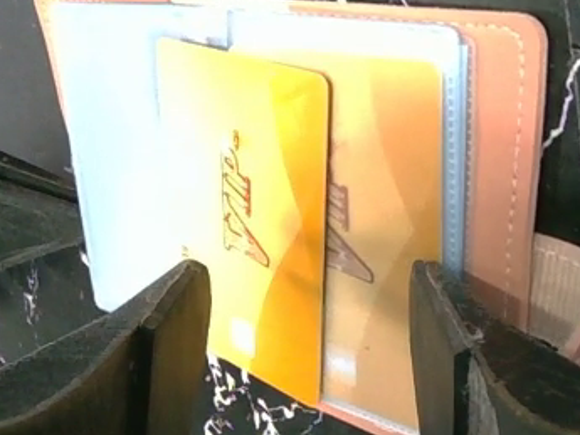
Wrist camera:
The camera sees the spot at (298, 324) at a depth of 18 centimeters.
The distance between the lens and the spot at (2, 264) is 24 centimeters.
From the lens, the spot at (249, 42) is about 16 centimeters away.
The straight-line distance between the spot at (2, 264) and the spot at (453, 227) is 15 centimeters.
